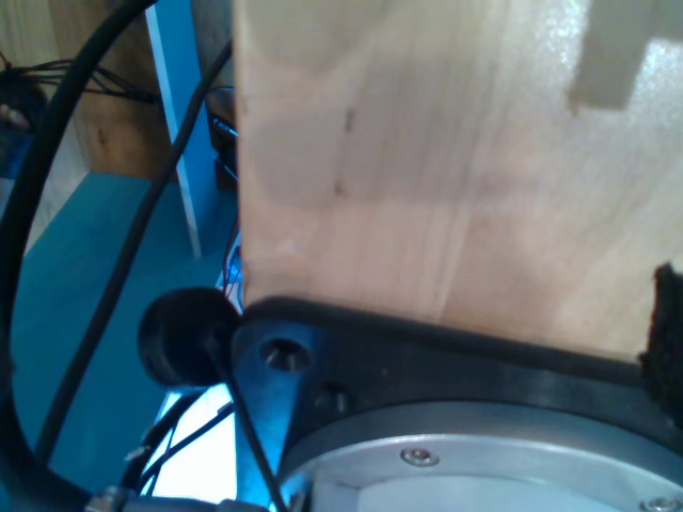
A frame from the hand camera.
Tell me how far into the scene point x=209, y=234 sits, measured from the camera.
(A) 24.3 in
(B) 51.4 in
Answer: (B) 51.4 in
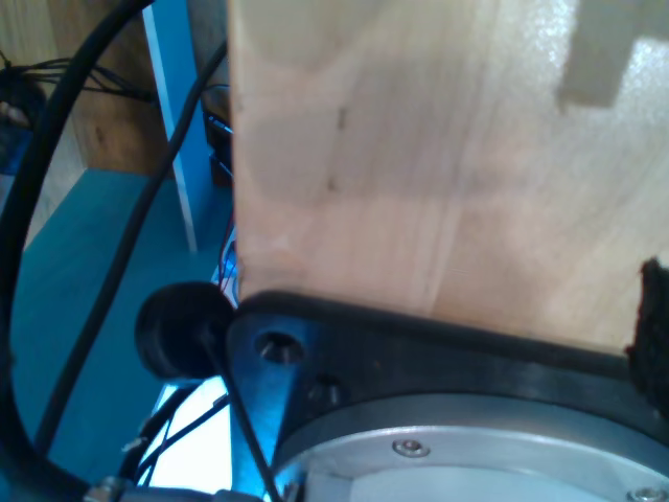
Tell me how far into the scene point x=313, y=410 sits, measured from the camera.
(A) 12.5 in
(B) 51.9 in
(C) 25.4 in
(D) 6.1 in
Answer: (D) 6.1 in
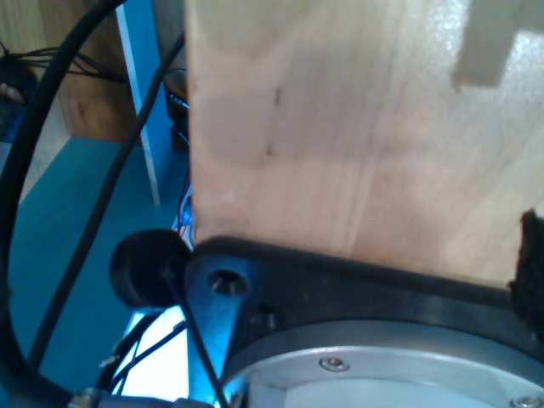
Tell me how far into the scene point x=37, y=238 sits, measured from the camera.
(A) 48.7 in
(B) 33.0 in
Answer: (A) 48.7 in
